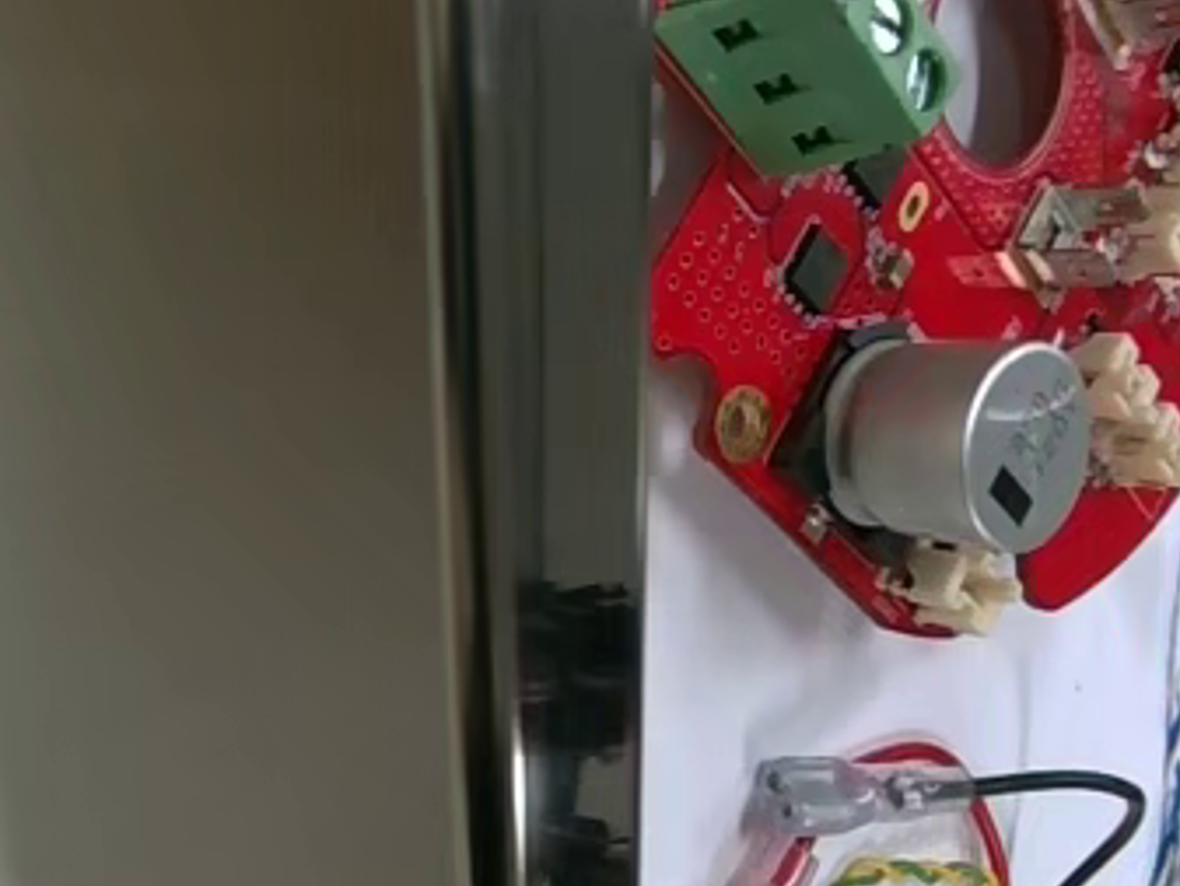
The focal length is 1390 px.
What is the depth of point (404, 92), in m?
0.128
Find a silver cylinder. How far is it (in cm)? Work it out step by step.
Pixel: (989, 446)
Endpoints: (826, 440), (1088, 450)
Span in the image = sqrt((1088 - 826)^2 + (450 - 440)^2) = 262 px
Actual span ≈ 3.0 cm
Distance from the camera = focal length * actual span / span in the image = 1390 * 3.0 / 262 = 15.9 cm
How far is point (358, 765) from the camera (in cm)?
14.8
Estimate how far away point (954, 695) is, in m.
0.209
